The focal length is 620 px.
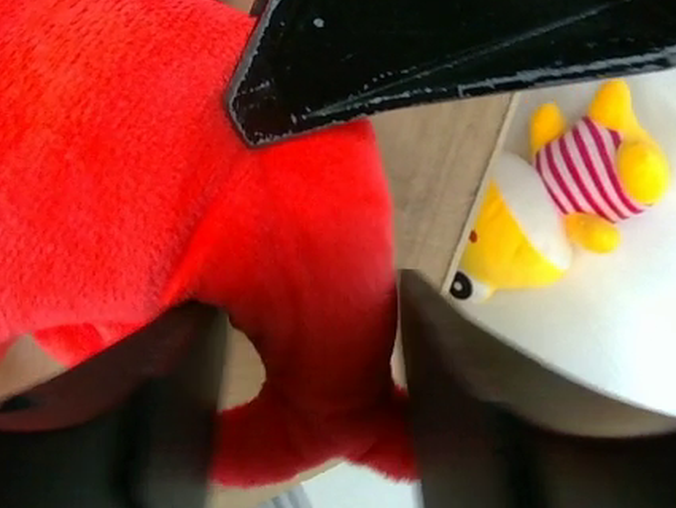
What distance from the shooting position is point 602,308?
20.46 inches

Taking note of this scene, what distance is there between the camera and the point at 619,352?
1.680 feet

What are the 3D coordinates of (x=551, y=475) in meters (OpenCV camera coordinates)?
(0.018, 0.018, 0.053)

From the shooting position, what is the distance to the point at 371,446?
136 mm

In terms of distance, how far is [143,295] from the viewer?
0.399 ft

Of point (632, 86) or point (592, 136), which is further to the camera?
point (632, 86)

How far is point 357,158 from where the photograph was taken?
122 mm

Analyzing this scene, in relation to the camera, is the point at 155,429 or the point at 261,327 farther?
the point at 261,327

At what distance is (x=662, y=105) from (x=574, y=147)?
0.328 ft

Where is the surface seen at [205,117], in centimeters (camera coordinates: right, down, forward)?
(-2.5, -2.6, 11.7)

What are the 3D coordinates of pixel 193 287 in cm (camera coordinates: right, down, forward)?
(-2.9, 0.6, 12.2)

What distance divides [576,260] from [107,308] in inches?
18.69

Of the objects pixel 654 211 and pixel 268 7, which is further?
pixel 654 211

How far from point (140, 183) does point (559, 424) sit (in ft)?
0.284

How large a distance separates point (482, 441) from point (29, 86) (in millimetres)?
100

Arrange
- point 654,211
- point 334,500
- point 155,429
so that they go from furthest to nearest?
point 334,500, point 654,211, point 155,429

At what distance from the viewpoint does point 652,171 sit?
442mm

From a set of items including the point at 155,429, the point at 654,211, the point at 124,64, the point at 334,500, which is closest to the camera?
the point at 155,429

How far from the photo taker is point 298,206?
120 mm

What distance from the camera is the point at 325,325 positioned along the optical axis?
12.3cm

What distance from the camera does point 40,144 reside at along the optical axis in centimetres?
11.5

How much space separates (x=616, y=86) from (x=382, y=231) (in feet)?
1.359

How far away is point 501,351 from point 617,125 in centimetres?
42.8
